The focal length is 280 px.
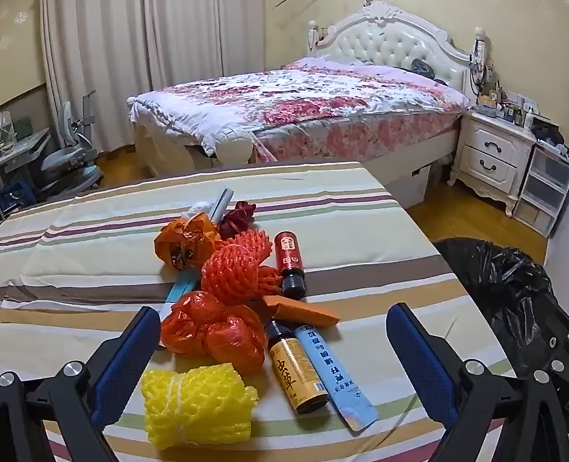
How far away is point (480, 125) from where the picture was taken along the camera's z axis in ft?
4.429

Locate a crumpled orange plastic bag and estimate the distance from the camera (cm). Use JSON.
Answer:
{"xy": [214, 330], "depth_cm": 16.9}

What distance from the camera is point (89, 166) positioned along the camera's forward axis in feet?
6.409

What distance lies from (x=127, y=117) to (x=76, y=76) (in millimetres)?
736

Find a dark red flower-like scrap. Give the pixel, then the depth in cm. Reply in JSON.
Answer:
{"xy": [239, 215], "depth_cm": 30.6}

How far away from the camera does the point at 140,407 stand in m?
0.152

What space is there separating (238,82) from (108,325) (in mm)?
1592

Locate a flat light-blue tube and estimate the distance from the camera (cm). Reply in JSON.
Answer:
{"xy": [337, 376], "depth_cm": 16.9}

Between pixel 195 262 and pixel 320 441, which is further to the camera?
pixel 195 262

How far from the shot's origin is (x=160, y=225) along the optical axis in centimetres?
33.5

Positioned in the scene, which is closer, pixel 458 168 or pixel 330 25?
pixel 458 168

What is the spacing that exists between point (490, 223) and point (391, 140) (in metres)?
0.908

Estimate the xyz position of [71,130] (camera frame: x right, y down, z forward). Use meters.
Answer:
(-1.619, -0.778, 1.567)

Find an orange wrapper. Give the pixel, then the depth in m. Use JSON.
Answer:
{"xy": [187, 239], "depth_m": 0.240}

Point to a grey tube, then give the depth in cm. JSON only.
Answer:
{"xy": [220, 203], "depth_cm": 29.9}

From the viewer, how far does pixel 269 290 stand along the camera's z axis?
223 millimetres

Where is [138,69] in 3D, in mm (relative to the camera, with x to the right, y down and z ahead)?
(-1412, -1596, 2125)

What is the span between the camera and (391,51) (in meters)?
1.898

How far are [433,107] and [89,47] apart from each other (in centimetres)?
286.2

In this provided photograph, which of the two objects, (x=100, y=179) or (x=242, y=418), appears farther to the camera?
(x=100, y=179)

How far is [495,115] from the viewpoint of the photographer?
1.350m

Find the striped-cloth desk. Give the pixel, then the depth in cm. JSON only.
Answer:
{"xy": [359, 217], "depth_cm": 32.9}

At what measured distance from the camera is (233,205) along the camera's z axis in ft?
1.197
